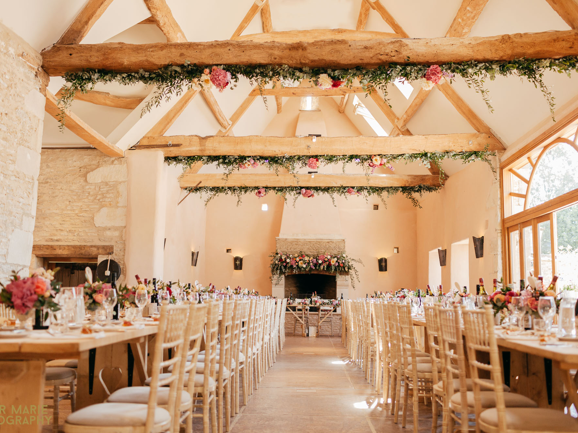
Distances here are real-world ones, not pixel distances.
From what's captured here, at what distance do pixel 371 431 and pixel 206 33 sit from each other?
241 inches

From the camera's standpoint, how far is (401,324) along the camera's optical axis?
3695 millimetres

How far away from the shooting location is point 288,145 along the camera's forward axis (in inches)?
313

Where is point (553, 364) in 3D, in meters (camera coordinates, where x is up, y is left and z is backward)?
(-0.86, -1.53, -2.84)

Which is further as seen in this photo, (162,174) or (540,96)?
(162,174)

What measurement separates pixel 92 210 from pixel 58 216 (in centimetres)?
53

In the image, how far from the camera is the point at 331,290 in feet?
44.8

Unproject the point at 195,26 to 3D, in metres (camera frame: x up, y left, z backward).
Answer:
(2.74, 1.34, -7.02)

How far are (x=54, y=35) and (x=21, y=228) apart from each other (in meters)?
2.00

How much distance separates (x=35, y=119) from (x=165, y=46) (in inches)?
61.6

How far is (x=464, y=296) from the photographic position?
4930mm

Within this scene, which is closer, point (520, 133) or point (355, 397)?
point (355, 397)

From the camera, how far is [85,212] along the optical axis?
786 centimetres

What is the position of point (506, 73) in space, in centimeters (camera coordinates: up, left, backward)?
(145, -221, -499)

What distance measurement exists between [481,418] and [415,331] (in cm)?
415

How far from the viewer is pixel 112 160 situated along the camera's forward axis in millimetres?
7982

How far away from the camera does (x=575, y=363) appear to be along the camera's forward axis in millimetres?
1826

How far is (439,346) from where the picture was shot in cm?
280

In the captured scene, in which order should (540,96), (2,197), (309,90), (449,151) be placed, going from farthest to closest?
(309,90) → (449,151) → (540,96) → (2,197)

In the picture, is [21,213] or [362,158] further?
[362,158]

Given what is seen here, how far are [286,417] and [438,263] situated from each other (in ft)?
30.0

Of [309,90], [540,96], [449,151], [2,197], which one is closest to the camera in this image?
[2,197]

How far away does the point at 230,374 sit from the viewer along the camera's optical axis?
144 inches
